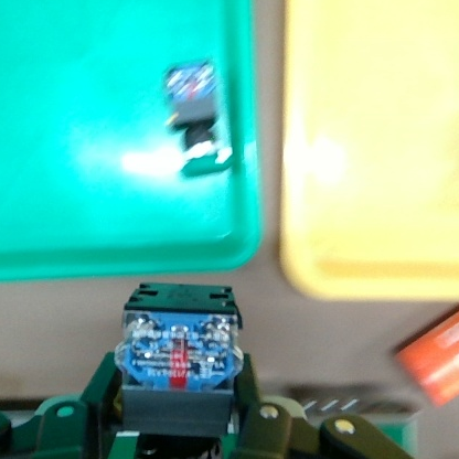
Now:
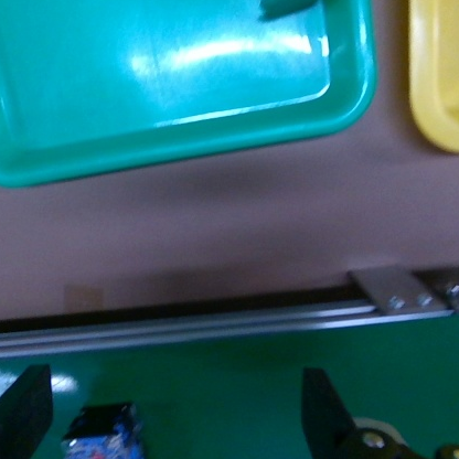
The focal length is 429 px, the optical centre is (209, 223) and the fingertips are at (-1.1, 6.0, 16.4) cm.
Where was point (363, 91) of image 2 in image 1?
[253, 240]
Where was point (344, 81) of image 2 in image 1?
[239, 231]
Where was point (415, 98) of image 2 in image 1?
[289, 251]
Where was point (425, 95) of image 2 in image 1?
[299, 247]
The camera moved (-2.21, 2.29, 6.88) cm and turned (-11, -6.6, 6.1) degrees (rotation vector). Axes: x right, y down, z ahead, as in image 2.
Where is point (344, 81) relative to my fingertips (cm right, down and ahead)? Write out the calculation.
In image 1: (239, 231)
Lens distortion: small
Without the rotation = (239, 231) rotated by (11, 6.6, -6.1) degrees = (286, 141)
Disparity in y = 141 - 81 = 60 px
Pixels from centre = 141 - 223 = -82 px
Depth = (focal length × move down - pixels from centre × move ahead) / disparity = (429 × 2.29 - (-82) × 6.88) / 60 = (982.41 - (-564.16)) / 60 = 1546.57 / 60 = 25.8 cm
Right of the camera = (x - centre x) × depth / focal length = (344 - 209) × 25.8 / 429 = 8.1 cm
Down from the camera = (y - centre y) × depth / focal length = (81 - 223) × 25.8 / 429 = -8.5 cm
Offset = (right, down, depth) - fingertips = (8.1, -8.5, 25.8) - (-1.1, 6.0, 16.4) = (9.2, -14.5, 9.4) cm
Between the fingers? no
